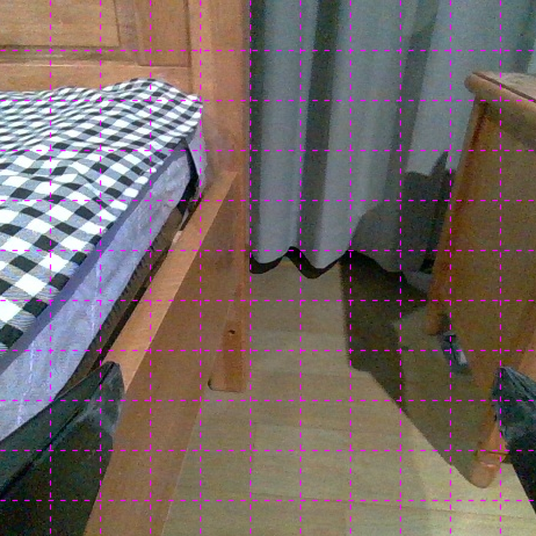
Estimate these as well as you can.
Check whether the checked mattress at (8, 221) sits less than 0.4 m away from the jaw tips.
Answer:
yes
